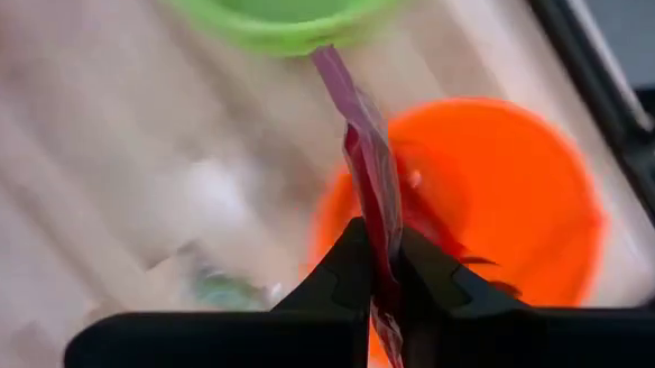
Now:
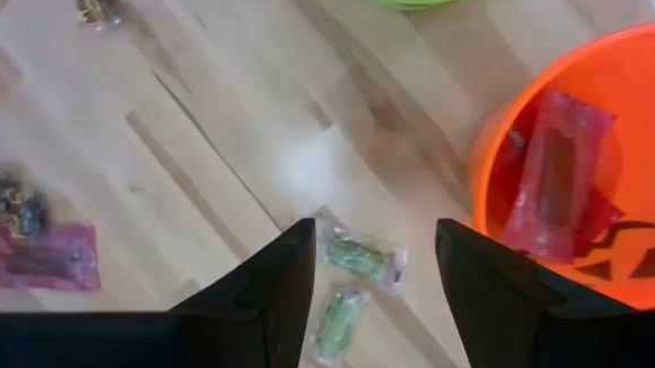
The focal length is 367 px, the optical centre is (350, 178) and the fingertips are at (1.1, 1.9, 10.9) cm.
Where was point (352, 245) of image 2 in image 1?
[223, 279]
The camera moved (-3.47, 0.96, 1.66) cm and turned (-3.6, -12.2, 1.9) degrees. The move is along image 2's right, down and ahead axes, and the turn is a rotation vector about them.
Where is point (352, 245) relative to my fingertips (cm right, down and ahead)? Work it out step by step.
Same point in image 1: (223, 279)
Lens distortion: small
Corrected for the turn = (223, 279) rotated by (3.6, 12.2, -1.9) degrees = (310, 253)
Shift in x = 310 - 352 = -42 px
Pixels from centre = 310 - 350 = -40 px
Depth = (focal length * move right - pixels from centre * move ahead) / shift = (367 * (-3.47) - (-40) * 1.66) / (-42) = (-1273.49 - (-66.4)) / (-42) = -1207.09 / (-42) = 28.7 cm
Right of the camera = (x - centre x) * depth / focal length = (352 - 350) * 28.7 / 367 = 0.2 cm
Down from the camera = (y - centre y) * depth / focal length = (245 - 178) * 28.7 / 367 = 5.2 cm
Offset = (right, down, depth) - fingertips = (0.2, 5.2, 28.7) - (1.1, 1.9, 10.9) = (-0.9, 3.3, 17.8) cm
Between the fingers? no
